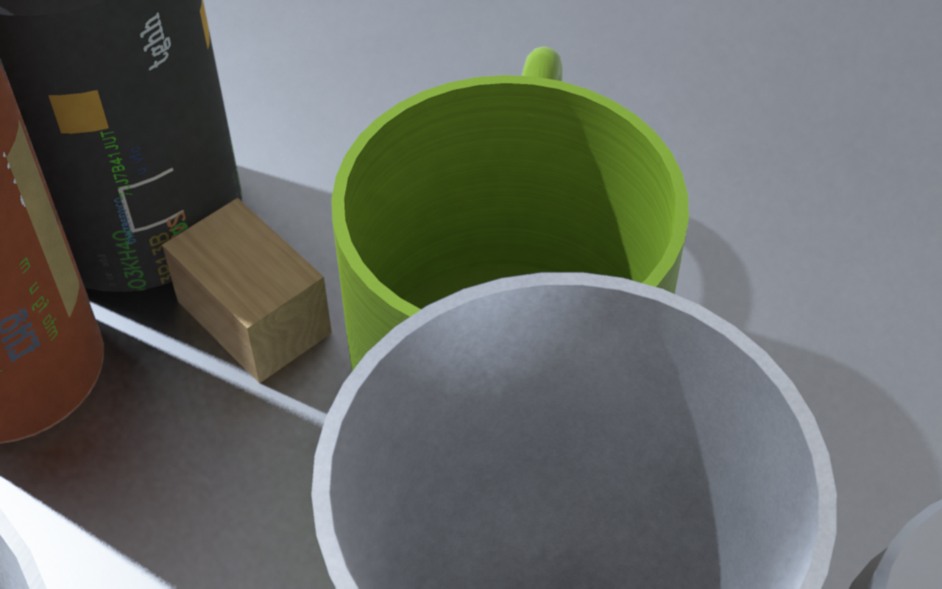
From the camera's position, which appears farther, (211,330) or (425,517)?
(211,330)

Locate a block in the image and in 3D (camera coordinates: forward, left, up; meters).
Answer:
[249, 288], at (0.369, 0.061, 0.002)

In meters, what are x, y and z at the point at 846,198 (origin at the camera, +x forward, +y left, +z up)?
(0.424, -0.118, 0.030)

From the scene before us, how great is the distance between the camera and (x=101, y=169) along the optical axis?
355mm

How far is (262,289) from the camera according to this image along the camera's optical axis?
0.369m

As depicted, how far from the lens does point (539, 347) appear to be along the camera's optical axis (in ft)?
0.882

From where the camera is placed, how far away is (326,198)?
0.425 meters

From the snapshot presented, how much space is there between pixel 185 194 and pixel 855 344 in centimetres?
19.6

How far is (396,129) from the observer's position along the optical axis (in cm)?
34.2

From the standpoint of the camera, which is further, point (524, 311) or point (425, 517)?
point (425, 517)

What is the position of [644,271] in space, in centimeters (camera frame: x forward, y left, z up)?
(36.3, -4.7, 0.6)

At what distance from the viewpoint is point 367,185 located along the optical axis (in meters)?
0.343

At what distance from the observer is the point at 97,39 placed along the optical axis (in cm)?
32.3

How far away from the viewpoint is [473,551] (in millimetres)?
310

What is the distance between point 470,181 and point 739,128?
0.116 m

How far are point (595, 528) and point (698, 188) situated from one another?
0.503ft

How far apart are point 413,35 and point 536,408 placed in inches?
8.86

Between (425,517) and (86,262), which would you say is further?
(86,262)
